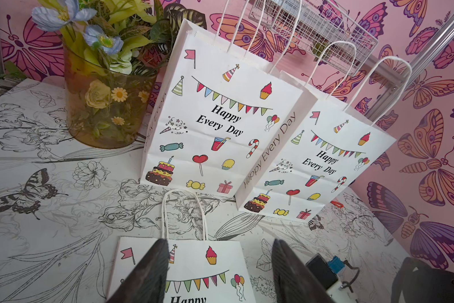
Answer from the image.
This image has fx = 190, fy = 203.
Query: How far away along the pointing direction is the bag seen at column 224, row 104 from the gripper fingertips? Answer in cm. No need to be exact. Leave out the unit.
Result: 24
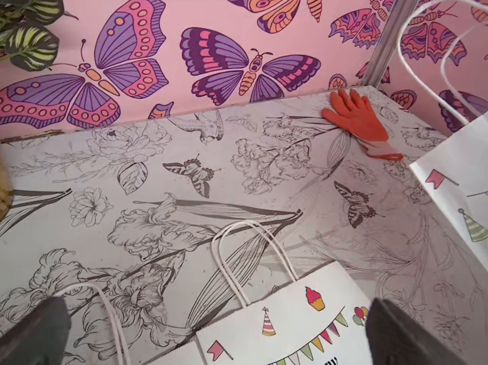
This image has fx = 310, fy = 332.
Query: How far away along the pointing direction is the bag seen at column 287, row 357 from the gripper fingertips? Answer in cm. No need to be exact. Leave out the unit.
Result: 12
